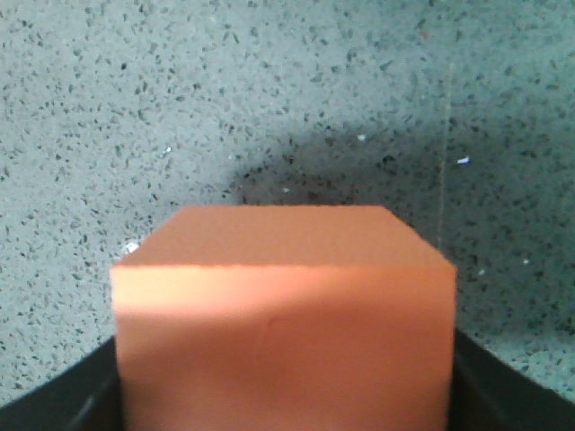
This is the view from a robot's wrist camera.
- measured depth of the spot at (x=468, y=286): 15.0 cm.
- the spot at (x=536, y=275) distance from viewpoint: 14.7 cm.
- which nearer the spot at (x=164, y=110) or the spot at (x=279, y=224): The spot at (x=279, y=224).
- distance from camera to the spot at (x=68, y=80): 15.8 cm.
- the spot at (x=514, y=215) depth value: 14.5 cm.
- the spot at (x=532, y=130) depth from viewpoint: 14.1 cm.
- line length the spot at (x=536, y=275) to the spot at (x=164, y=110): 13.7 cm.
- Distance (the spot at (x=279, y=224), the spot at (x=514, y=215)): 8.7 cm.
